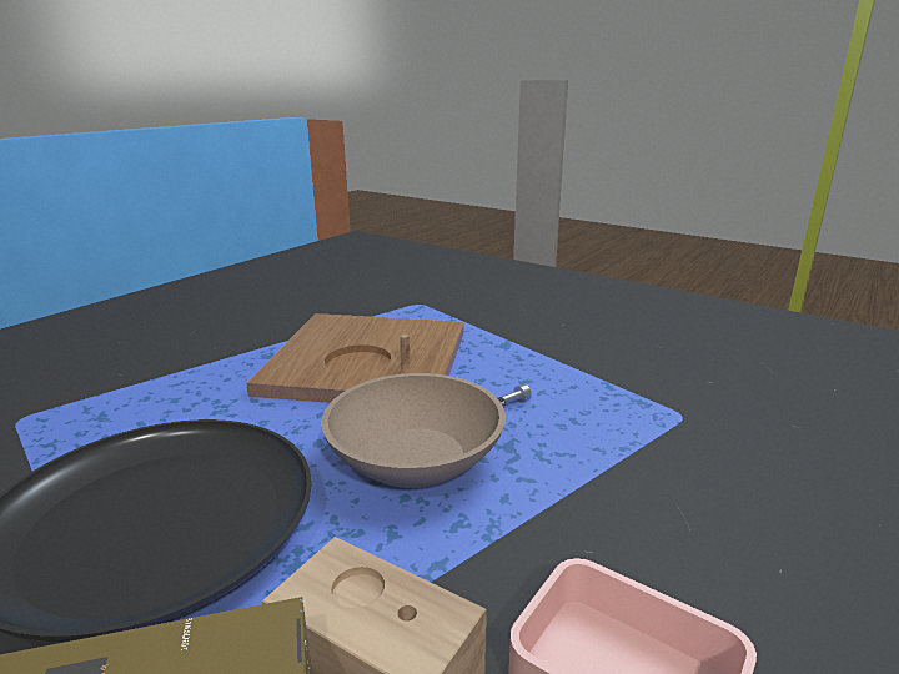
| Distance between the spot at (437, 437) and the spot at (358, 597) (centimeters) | 14.7 centimetres |
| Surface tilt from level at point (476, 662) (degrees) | 90 deg |
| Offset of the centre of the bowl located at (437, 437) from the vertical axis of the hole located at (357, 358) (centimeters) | 11.8 centimetres |
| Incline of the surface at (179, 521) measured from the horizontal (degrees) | 0 deg |
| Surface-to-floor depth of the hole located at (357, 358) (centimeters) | 0.6 centimetres |
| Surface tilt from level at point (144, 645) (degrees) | 0 deg |
